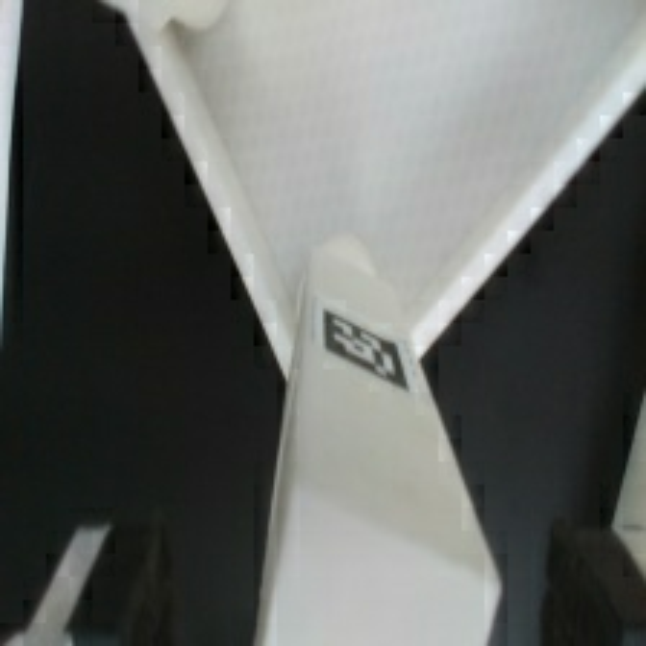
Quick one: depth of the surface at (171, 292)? Along the camera's viewing axis, the surface at (171, 292) is 0.213 m out.
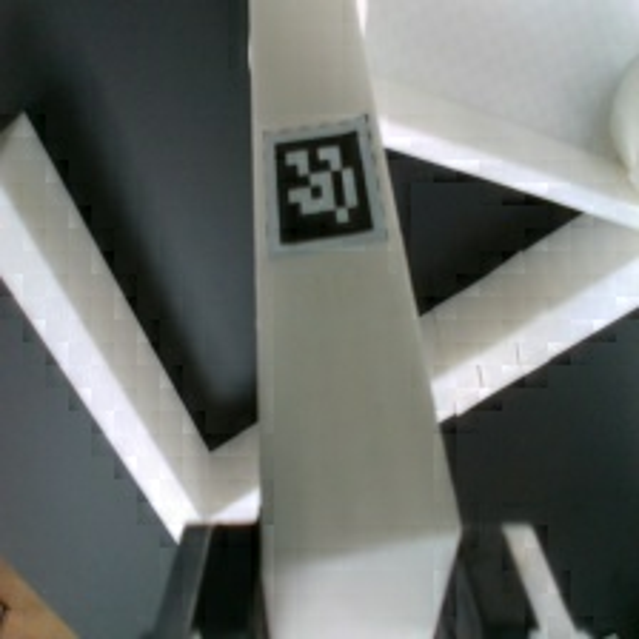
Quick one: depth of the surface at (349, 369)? Along the camera's viewing axis, the surface at (349, 369) is 0.078 m out.
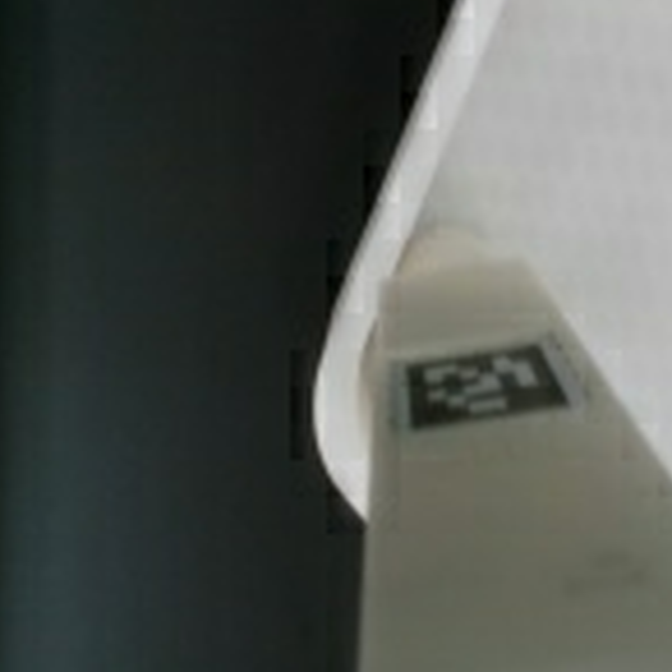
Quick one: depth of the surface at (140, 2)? Along the camera's viewing axis, the surface at (140, 2) is 0.180 m out.
